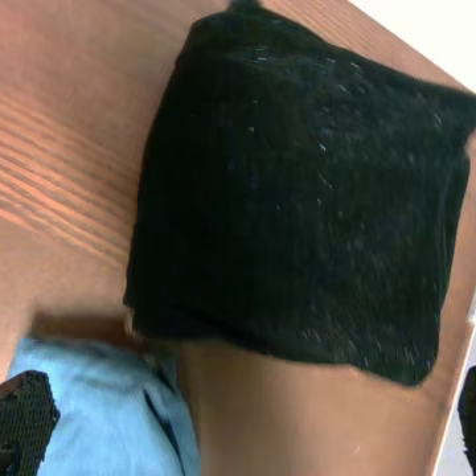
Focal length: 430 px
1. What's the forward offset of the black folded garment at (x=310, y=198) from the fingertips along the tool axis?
9.3 inches
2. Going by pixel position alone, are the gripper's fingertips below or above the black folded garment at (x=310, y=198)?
below
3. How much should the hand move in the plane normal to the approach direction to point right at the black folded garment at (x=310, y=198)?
1.9 inches to the right and 1.7 inches down
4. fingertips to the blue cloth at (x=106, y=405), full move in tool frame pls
3.0 inches to the left, 4.6 inches down and 4.0 inches forward
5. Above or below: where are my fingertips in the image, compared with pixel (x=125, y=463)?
above
